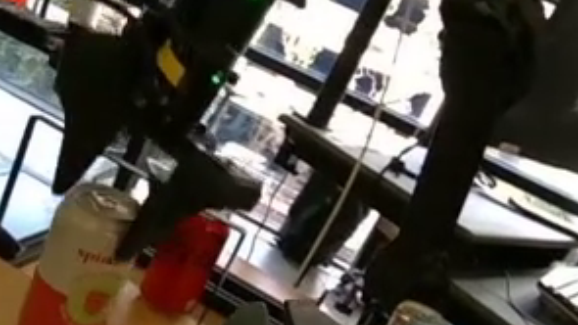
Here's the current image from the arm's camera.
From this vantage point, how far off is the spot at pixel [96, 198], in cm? 41.2
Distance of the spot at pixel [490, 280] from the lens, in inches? 41.9
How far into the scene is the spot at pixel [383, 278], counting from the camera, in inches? 26.3
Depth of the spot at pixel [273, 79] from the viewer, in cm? 332.3
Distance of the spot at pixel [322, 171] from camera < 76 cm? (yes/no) no
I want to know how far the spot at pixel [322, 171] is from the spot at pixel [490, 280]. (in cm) 34.7
